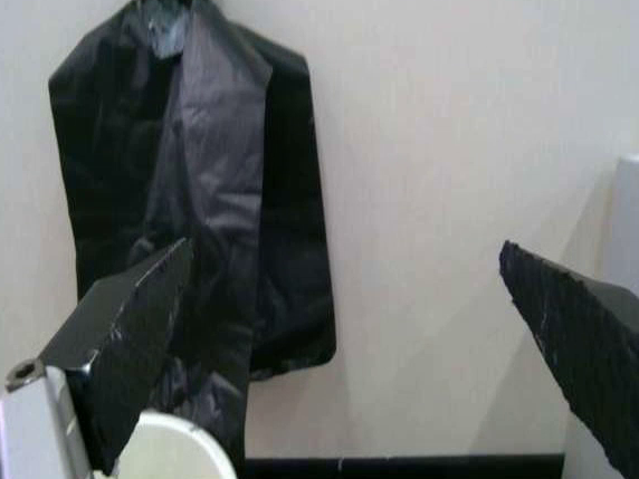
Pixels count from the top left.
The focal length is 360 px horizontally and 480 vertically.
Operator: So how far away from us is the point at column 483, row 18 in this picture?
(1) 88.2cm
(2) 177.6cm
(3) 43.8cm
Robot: (3)
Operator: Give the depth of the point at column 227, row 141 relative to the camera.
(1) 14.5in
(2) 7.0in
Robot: (1)
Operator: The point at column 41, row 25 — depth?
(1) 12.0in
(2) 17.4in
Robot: (2)
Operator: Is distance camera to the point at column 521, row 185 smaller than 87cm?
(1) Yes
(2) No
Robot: (1)
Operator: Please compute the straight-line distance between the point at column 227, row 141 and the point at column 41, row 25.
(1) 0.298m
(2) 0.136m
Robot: (1)
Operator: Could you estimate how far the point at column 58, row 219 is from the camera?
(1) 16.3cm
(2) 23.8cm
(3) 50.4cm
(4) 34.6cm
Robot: (3)
